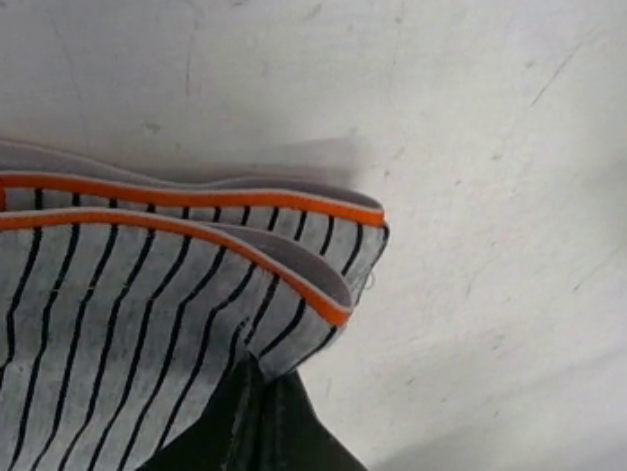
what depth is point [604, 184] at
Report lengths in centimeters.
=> 22.2 cm
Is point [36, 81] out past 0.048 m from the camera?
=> Yes
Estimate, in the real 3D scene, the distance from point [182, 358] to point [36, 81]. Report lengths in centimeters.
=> 6.8 cm
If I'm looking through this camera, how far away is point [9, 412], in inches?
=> 5.9 in
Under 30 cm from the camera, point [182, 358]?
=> Yes
